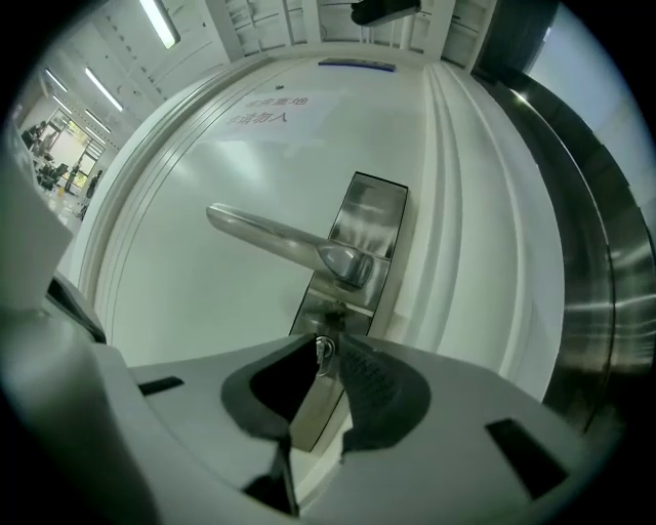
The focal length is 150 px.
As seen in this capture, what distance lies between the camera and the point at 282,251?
0.106 meters

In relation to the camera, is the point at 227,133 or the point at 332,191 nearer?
the point at 332,191

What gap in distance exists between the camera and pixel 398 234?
0.153 m

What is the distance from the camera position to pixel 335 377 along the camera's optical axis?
0.393 feet

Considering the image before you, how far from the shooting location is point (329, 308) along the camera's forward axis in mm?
137

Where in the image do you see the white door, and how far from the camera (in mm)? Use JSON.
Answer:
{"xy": [205, 308], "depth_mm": 155}

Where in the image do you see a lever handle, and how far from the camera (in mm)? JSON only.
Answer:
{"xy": [278, 238], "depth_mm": 104}

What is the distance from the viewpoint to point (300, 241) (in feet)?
0.330

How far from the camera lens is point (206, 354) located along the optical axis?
0.462 feet

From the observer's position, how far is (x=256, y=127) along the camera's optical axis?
23.6cm

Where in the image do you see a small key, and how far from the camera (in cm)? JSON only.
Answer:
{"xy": [323, 352], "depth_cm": 13.4}

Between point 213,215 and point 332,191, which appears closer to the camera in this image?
point 213,215

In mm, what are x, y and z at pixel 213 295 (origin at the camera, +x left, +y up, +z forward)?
(137, -41, 158)

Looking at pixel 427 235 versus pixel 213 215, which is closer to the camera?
pixel 213 215

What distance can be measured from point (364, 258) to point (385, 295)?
6.2cm

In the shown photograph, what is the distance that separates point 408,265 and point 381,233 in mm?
42

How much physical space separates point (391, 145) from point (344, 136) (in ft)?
0.238

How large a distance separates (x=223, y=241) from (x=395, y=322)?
213 mm

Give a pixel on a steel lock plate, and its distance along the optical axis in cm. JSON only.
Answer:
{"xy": [369, 220], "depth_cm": 15.9}

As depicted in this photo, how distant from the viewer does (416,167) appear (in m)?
0.180

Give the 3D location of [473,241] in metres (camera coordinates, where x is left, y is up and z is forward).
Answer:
(-0.129, 0.018, 0.109)
